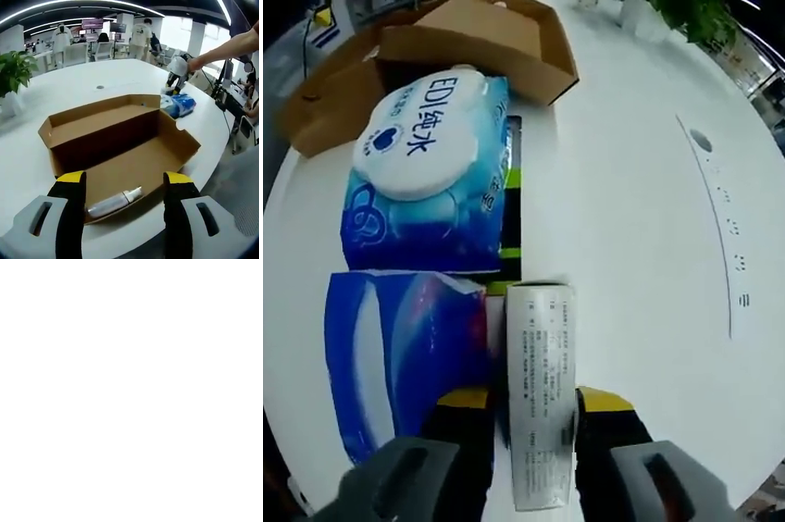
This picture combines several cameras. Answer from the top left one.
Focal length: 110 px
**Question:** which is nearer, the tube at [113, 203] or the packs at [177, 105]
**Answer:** tube

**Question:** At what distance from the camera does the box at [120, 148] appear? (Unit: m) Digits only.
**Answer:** 0.306

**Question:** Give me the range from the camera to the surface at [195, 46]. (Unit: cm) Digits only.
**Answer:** 320.4

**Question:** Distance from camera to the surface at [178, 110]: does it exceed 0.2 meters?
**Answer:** Yep

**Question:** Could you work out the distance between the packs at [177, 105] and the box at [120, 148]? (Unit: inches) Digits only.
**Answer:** 10.7

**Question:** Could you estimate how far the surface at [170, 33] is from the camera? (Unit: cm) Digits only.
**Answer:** 368.4

